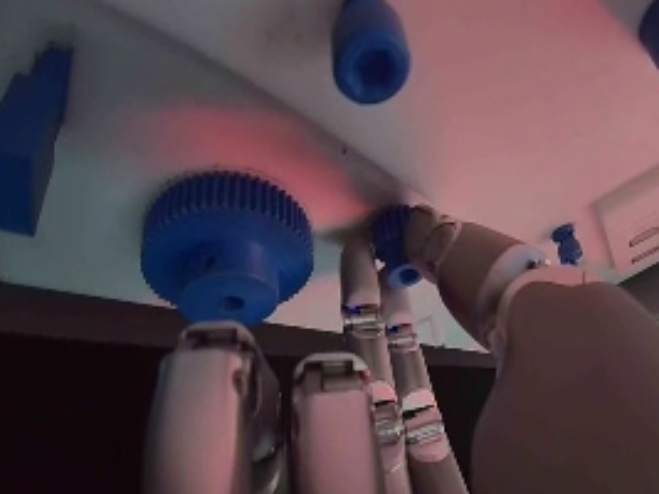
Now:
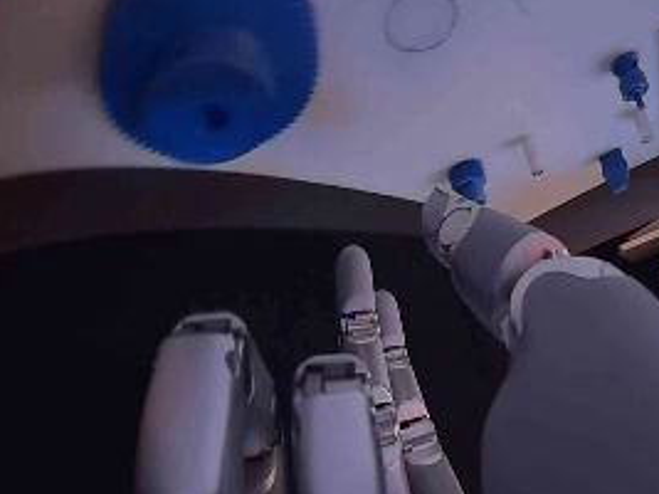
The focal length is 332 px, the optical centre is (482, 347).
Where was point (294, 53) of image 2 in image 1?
[297, 261]
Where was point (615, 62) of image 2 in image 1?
[554, 233]
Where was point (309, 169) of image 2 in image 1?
[304, 321]
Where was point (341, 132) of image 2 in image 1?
[331, 297]
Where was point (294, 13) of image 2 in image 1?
[298, 237]
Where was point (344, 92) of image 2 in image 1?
[333, 273]
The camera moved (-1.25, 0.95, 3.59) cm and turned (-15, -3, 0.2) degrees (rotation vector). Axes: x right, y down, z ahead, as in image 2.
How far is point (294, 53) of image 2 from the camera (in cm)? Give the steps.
In image 1: (297, 261)
Lens distortion: too large to triangulate
Estimated depth ≈ 6.7 cm
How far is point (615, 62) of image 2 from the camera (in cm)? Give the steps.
In image 1: (554, 233)
Lens distortion: too large to triangulate
Estimated depth ≈ 13.1 cm
